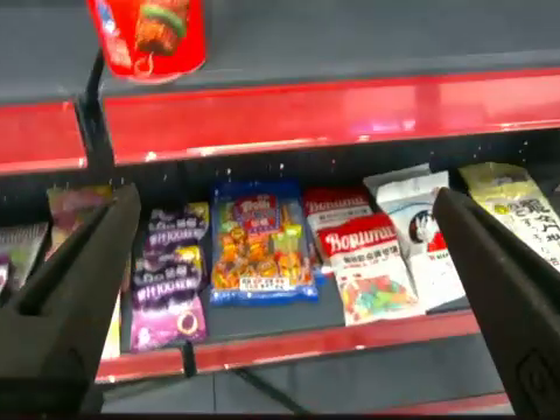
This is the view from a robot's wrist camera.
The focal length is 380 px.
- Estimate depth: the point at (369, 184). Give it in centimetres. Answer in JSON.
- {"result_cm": 71.4}
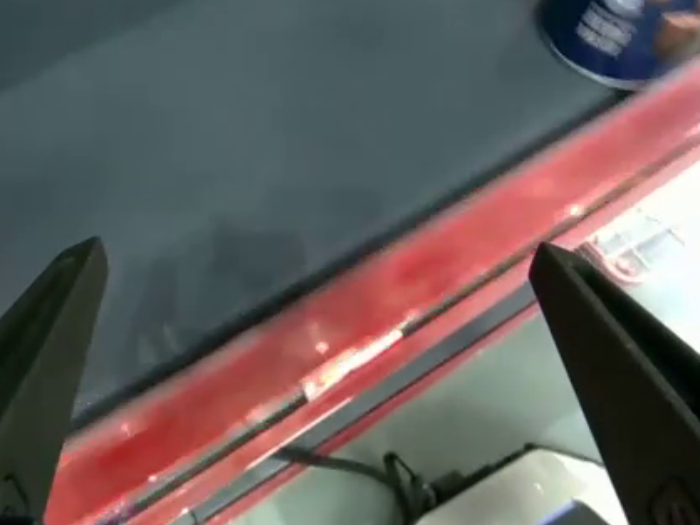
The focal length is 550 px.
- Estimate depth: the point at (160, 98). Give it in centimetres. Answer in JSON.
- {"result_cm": 22.2}
